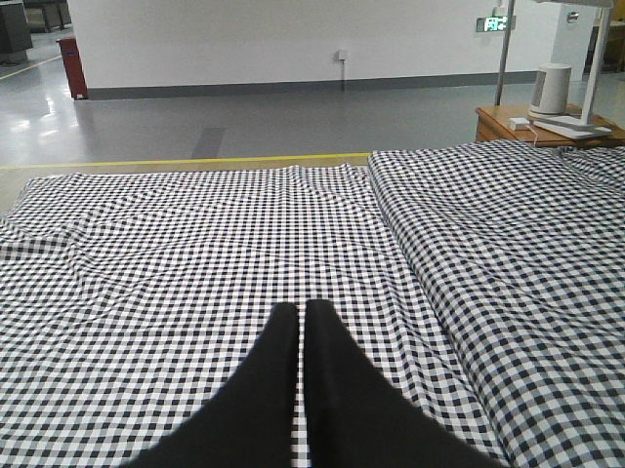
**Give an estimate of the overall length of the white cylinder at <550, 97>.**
18.6 centimeters

